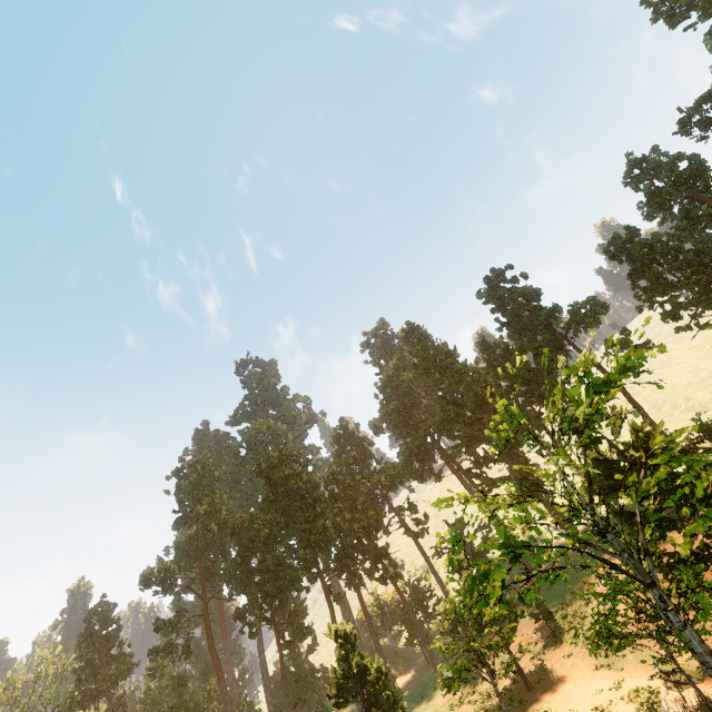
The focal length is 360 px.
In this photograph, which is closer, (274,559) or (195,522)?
(274,559)

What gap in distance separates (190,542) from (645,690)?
4969 centimetres

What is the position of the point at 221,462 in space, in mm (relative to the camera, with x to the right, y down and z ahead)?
(-26971, 21376, 71625)

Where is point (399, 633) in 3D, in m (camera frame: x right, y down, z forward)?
(6.75, 42.61, 54.66)

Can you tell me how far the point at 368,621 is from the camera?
41.2 metres

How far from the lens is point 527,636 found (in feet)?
97.3

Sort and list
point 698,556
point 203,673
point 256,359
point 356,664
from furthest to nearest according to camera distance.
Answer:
point 256,359 > point 203,673 > point 356,664 > point 698,556

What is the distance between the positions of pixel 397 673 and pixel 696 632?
152 feet

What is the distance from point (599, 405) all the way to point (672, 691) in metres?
18.6

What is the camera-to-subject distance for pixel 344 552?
131 feet

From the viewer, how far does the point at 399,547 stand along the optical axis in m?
79.4

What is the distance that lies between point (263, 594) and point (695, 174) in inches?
2538

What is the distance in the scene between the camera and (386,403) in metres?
51.9

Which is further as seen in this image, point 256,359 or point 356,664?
point 256,359

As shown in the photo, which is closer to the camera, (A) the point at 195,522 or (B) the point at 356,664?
(B) the point at 356,664

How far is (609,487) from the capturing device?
22.1 meters

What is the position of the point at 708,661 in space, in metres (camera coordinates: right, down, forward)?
(10.34, 8.97, 10.45)

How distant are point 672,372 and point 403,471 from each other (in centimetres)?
5327

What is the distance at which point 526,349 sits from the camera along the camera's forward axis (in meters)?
44.2

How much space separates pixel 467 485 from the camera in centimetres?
4922

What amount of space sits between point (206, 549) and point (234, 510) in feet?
18.7

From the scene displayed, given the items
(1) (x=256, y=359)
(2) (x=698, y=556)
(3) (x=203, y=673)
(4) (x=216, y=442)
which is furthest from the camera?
(1) (x=256, y=359)

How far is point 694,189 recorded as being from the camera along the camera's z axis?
125 ft
